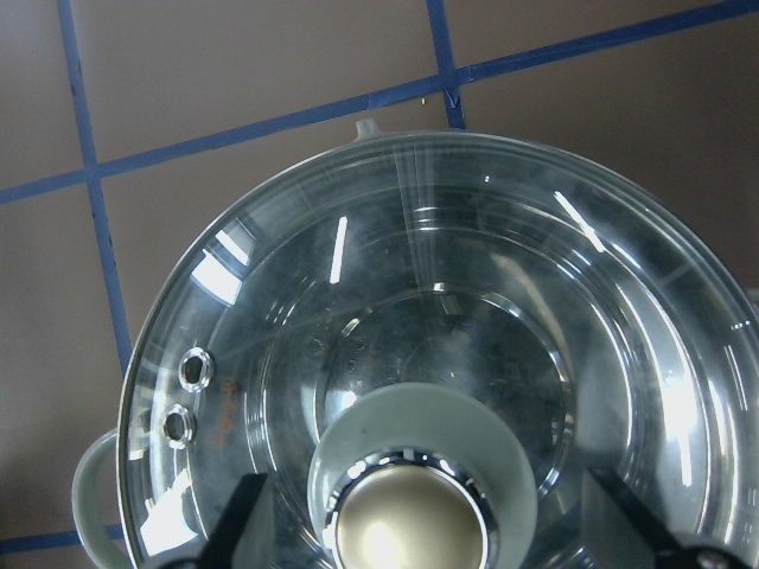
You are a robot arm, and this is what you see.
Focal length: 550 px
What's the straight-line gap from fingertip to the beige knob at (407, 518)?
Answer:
23 mm
